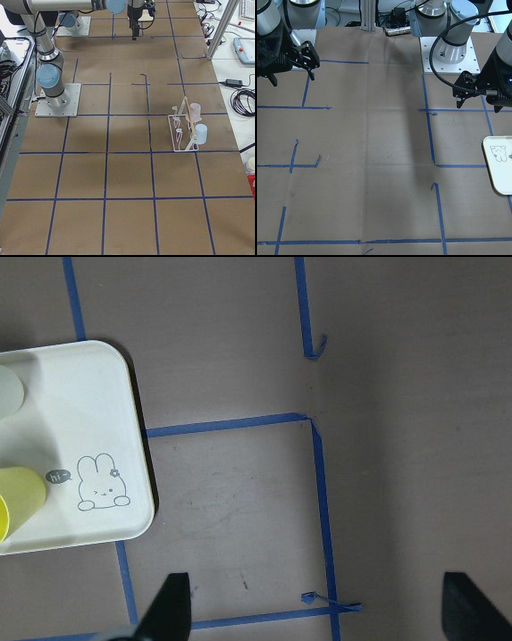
**How far to the side of the end effector does the yellow cup @ (17, 502) lie in mm?**
Left 280 millimetres.

**If the gripper moves 500 millimetres in the direction it points, is it still short of the yellow cup @ (17, 502), or not?**
No.

